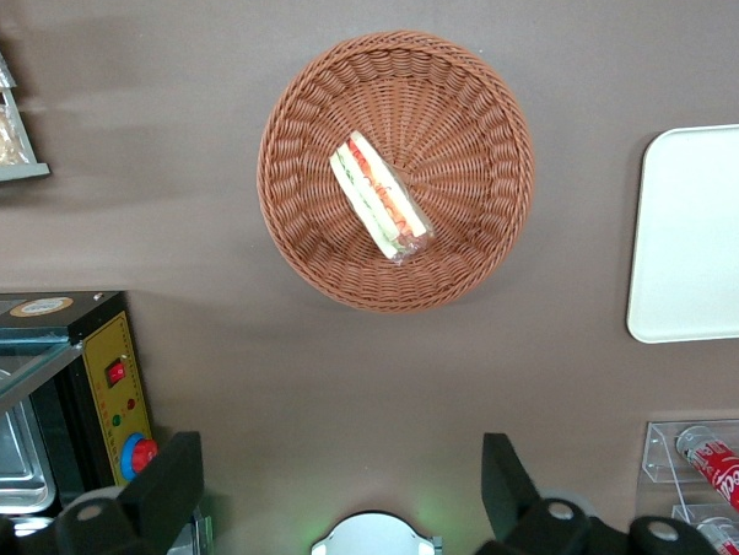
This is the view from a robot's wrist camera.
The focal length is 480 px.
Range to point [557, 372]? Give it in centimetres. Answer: 63.1 centimetres
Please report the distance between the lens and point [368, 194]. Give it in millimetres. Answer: 478 millimetres
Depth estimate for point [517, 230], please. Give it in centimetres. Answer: 51.6 centimetres
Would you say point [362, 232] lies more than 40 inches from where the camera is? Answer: no
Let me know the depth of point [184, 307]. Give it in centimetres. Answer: 61.7 centimetres
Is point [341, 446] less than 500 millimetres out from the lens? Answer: no
